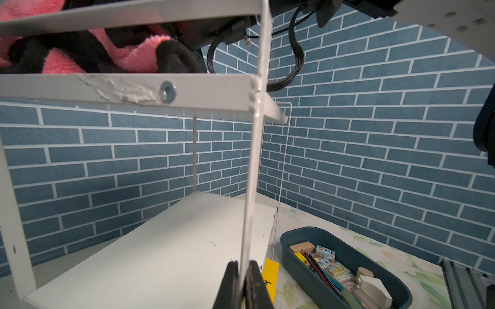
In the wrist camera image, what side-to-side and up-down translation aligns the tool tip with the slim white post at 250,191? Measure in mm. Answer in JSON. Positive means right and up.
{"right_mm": 3, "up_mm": 46}
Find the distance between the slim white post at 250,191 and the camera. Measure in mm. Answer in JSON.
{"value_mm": 72}
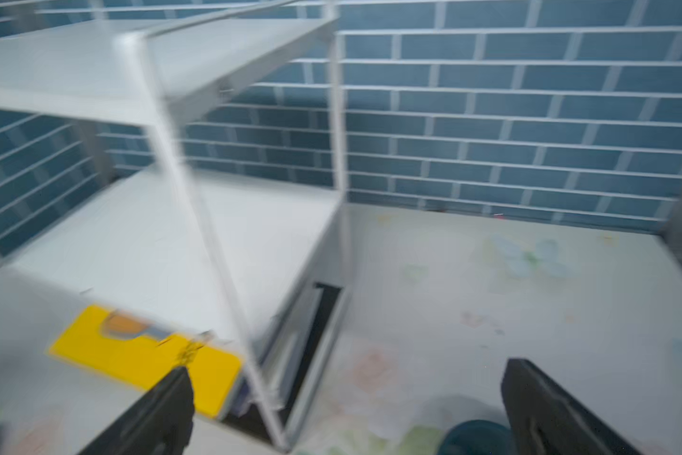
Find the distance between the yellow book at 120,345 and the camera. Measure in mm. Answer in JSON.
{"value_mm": 331}
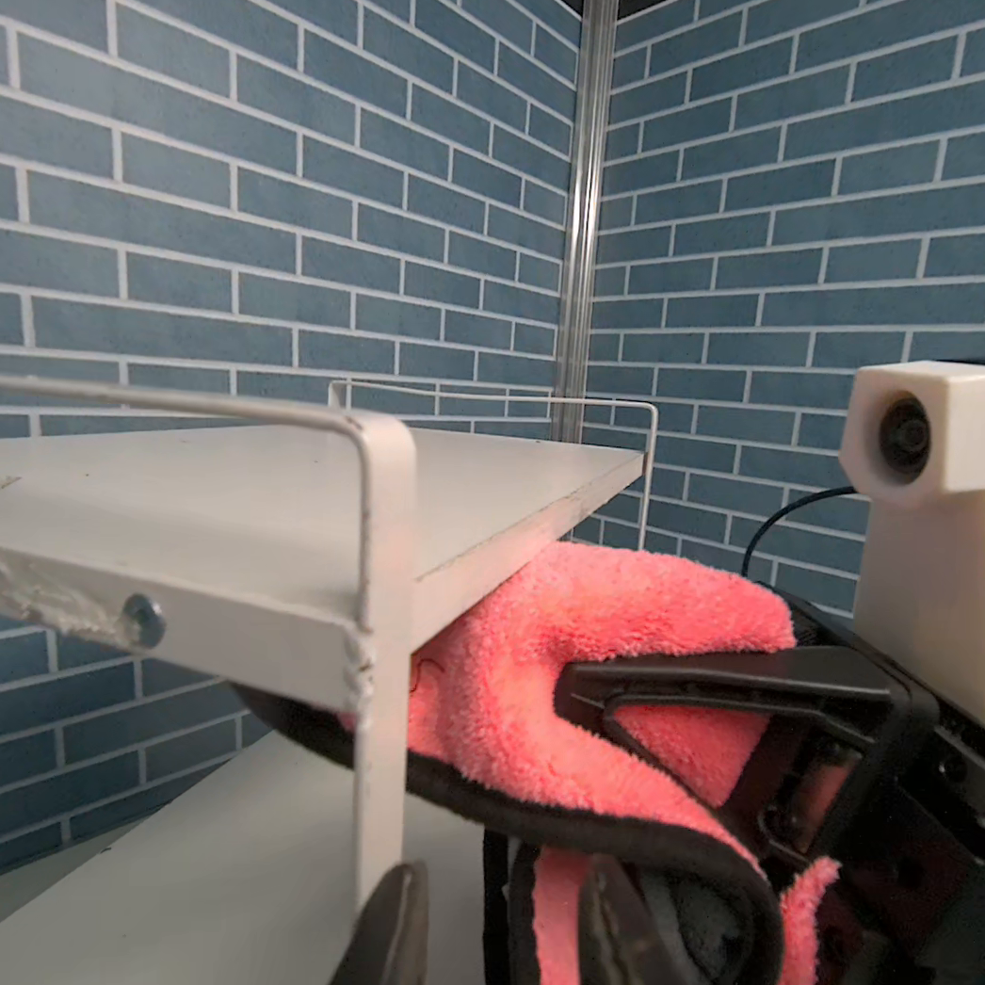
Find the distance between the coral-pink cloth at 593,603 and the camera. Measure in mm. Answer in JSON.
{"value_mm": 136}
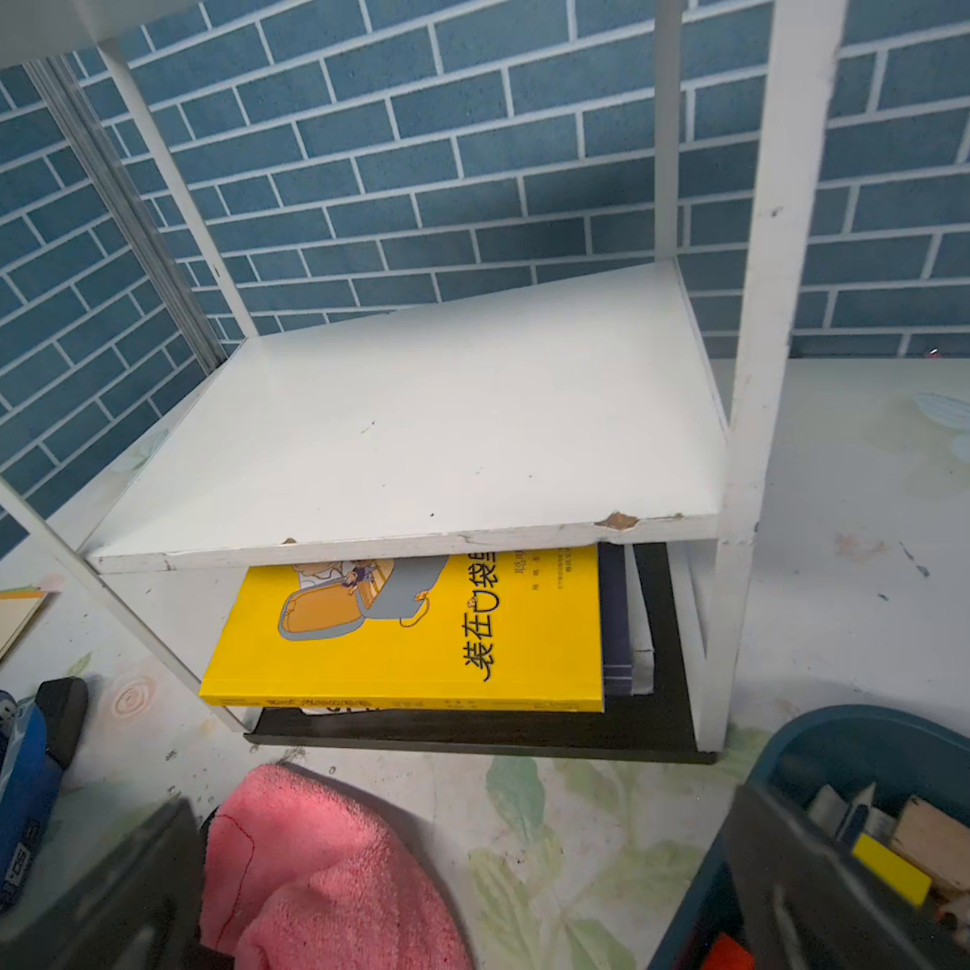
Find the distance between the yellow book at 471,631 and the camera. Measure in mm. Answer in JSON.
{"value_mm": 269}
